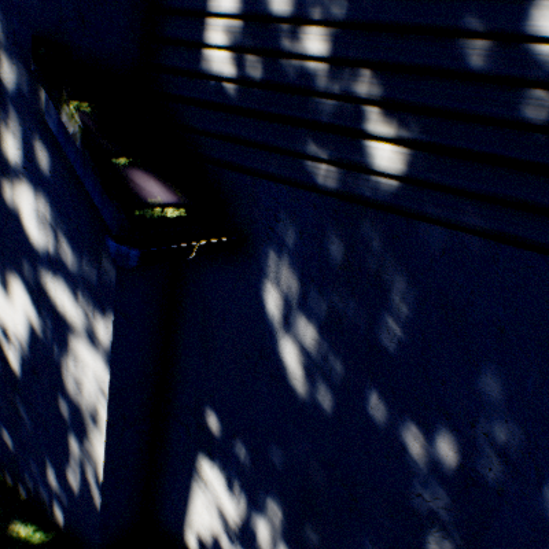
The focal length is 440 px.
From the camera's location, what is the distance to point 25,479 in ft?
13.2

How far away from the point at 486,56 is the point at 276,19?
117 centimetres

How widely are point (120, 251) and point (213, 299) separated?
1071mm

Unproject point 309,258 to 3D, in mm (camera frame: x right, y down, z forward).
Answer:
(215, -79, 2791)

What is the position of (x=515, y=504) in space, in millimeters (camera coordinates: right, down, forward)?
(1333, 1283, 2349)

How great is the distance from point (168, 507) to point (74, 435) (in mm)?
1181

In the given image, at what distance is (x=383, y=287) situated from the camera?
2575mm

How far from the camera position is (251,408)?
10.5 feet

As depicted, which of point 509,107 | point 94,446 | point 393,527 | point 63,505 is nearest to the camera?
point 509,107

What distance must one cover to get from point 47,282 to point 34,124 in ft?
3.57

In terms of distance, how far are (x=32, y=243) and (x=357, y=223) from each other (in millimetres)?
2390

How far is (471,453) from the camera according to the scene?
2.44m

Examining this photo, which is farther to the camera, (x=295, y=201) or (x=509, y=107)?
(x=295, y=201)

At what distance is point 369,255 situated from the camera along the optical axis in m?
2.59

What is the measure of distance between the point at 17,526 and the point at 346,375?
3502 mm

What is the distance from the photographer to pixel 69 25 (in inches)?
107

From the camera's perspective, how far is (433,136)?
2354 mm

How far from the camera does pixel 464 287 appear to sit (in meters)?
2.36

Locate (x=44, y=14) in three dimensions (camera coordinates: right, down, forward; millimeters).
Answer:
(-1390, -1538, 2802)

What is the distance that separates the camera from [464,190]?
2.31 m

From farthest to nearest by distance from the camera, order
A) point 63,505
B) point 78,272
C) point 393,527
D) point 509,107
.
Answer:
point 63,505 > point 78,272 > point 393,527 > point 509,107

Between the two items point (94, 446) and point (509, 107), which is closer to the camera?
point (509, 107)

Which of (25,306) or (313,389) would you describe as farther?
(25,306)
